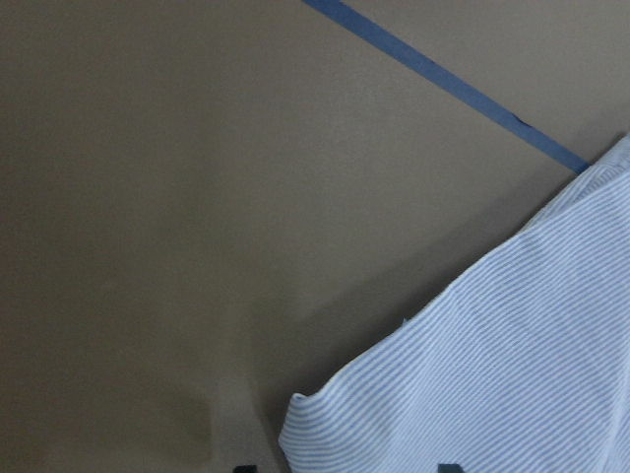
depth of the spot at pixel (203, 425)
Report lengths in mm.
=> 161 millimeters
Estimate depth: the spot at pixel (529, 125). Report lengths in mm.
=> 235 millimeters
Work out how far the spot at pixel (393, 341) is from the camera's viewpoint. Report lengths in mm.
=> 174 millimeters
